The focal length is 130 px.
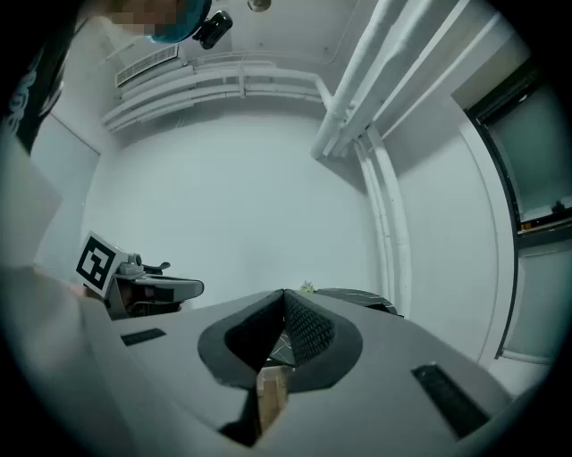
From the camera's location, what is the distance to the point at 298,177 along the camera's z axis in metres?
1.215

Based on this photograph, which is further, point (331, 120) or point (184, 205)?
point (184, 205)

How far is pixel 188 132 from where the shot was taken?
45.97 inches

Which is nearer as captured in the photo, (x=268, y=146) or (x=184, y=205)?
(x=184, y=205)

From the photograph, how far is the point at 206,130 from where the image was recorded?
119.3 cm

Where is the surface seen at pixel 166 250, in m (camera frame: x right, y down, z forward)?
(-1.049, 0.206, 0.955)

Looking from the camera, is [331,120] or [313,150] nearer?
[331,120]

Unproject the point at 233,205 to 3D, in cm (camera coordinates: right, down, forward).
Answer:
(-44.1, -18.1, 109.6)

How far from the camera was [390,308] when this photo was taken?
540 millimetres

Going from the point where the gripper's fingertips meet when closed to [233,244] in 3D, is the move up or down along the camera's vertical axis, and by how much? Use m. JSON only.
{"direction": "down", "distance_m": 0.085}

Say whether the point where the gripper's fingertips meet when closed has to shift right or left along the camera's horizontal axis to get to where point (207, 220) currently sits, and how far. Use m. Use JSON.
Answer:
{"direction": "left", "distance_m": 0.652}

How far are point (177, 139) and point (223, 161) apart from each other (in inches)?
29.57

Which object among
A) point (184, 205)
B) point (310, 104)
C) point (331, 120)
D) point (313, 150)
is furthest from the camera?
point (310, 104)

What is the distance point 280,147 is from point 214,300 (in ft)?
4.996

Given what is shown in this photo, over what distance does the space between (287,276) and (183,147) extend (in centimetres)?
168.6

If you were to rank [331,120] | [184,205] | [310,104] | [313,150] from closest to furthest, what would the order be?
[331,120] < [184,205] < [313,150] < [310,104]

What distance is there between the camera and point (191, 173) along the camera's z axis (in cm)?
109.6

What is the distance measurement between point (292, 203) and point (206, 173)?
86.2 centimetres

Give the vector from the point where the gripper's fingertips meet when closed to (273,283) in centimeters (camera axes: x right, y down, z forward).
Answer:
(-9.5, 39.9, 92.4)

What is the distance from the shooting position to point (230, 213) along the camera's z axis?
3.547 feet

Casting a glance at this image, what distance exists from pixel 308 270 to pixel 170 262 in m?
1.204

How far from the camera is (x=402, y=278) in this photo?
0.694 metres

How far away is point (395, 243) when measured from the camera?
77.9 centimetres

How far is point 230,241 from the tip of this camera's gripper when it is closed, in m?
1.038

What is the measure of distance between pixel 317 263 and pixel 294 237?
29.8 centimetres

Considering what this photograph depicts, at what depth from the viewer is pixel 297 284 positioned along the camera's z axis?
1.055 metres

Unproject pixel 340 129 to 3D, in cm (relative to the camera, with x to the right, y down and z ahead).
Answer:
(48.5, -85.6, 98.8)
